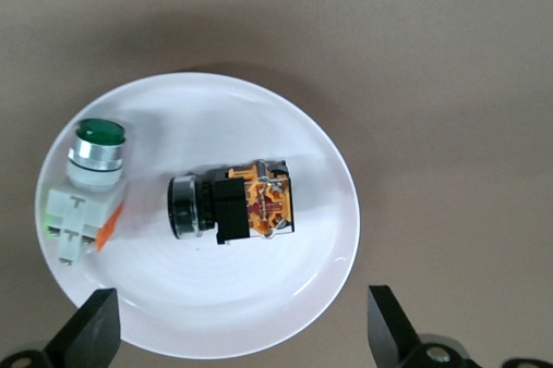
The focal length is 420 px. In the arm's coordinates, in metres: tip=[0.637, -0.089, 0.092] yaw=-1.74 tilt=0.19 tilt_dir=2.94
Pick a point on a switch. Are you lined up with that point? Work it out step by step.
Switch: pixel (233, 203)
Going straight down, the gripper lands at: (250, 212)
Error right in the image: about -0.009 m
Error up in the image: about 0.006 m
Image right, in the arm's axes = (cos(yaw), sin(yaw)) = (cos(-1.74), sin(-1.74)) = (-0.168, -0.986)
Image up, in the arm's axes = (-sin(yaw), cos(yaw)) = (0.986, -0.168)
Move = error right * image right + error up * image up = -0.009 * (-0.168, -0.986) + 0.006 * (0.986, -0.168) = (0.007, 0.008) m
Target = tip + move = (0.637, -0.089) + (0.007, 0.008) = (0.644, -0.081) m
Distance to move = sqrt(0.007^2 + 0.008^2) = 0.011 m
Lined up (within 0.02 m)? 0.011 < 0.02, so yes
